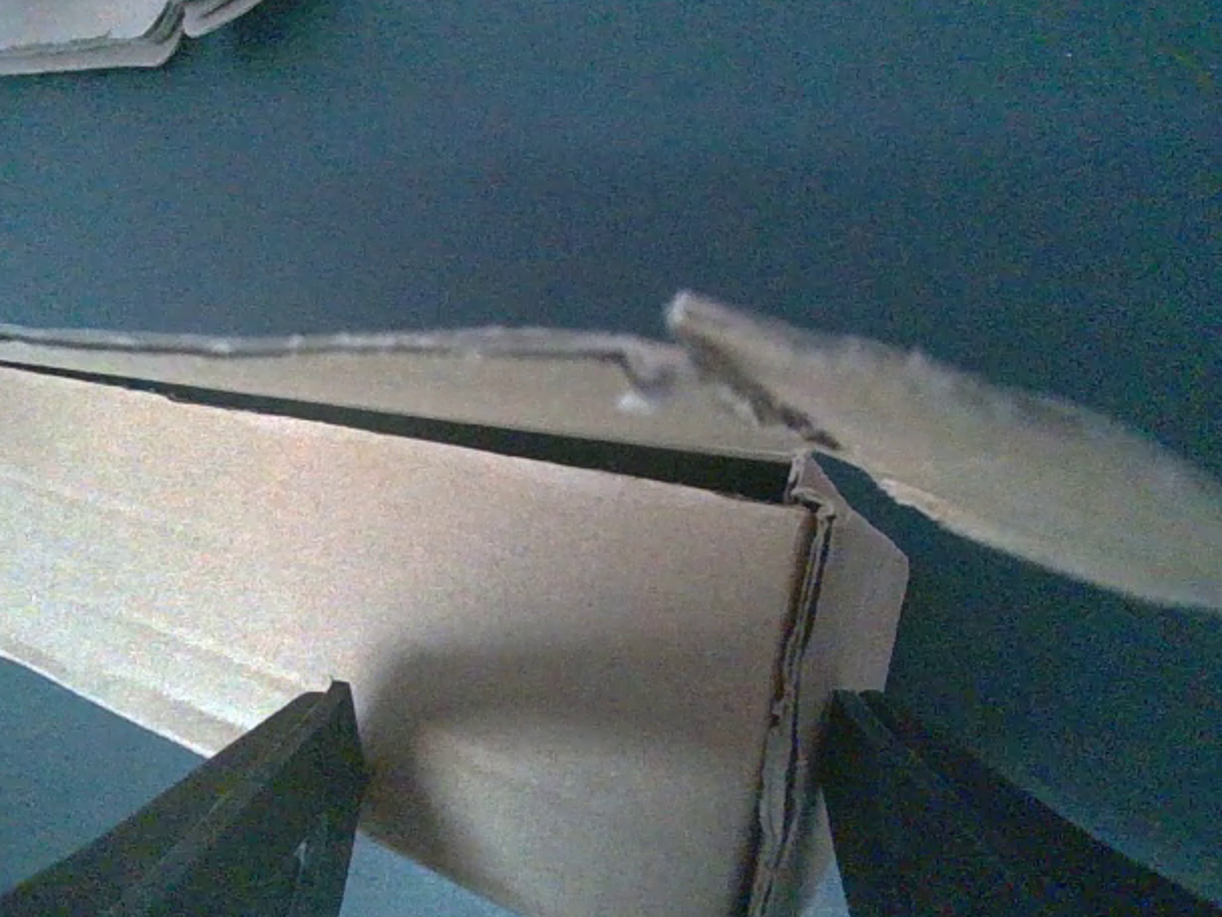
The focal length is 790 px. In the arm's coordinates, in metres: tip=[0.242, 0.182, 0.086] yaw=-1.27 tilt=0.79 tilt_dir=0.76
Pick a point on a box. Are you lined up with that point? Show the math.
Box: at (589, 658)
Where the gripper would land if lowered vertically: (593, 732)
Error right in the picture ≈ 0.006 m
Error up in the picture ≈ 0.010 m
Picture right, in the arm's axes = (cos(yaw), sin(yaw)) = (cos(-1.27), sin(-1.27)) = (0.296, -0.955)
Picture up, in the arm's axes = (-sin(yaw), cos(yaw)) = (0.955, 0.296)
Move = error right × picture right + error up × picture up = 0.006 × (0.296, -0.955) + 0.010 × (0.955, 0.296) = (0.011, -0.003) m
Target = tip + move = (0.242, 0.182) + (0.011, -0.003) = (0.253, 0.179) m
Distance to move = √(0.011² + (-0.003)²) = 0.011 m
Lined up (within 0.02 m)? 0.011 < 0.02, so yes
